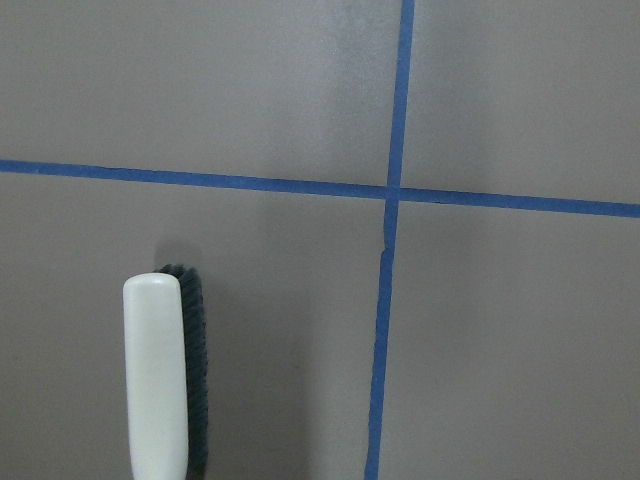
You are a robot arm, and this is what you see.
Operator: How far away does pixel (x=483, y=49) sit from the point where this was shot?
Robot: 35.6 centimeters
Operator: Estimate the camera's range to pixel (x=605, y=159).
Robot: 34.6 centimeters
Operator: Estimate how far from the lens pixel (x=411, y=306) is.
Robot: 35.0 centimeters
Operator: From the camera, how far is pixel (x=17, y=122)?
Robot: 38.1 centimeters
Operator: how far is it pixel (x=270, y=452) to pixel (x=411, y=306)
Robot: 15.4 centimeters
Operator: distance camera pixel (x=270, y=452)
Robot: 35.1 centimeters
Operator: Let me know the depth of pixel (x=489, y=343).
Robot: 34.4 centimeters
Operator: Estimate the distance between the camera and pixel (x=620, y=180).
Robot: 34.4 centimeters
